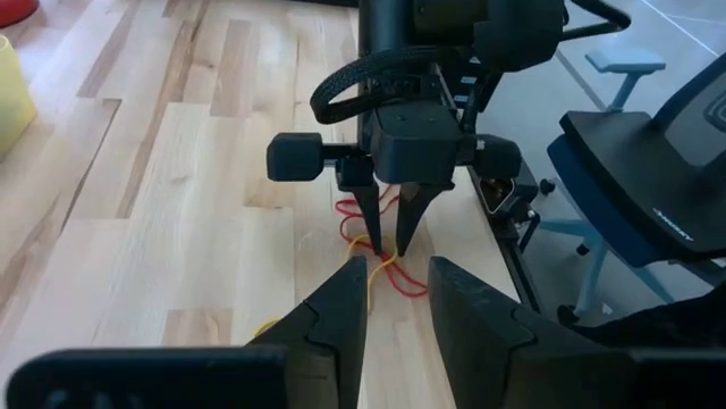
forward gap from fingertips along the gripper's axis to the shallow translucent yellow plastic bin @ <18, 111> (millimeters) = 233
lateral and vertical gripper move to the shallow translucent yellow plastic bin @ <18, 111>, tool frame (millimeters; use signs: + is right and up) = -318, 26
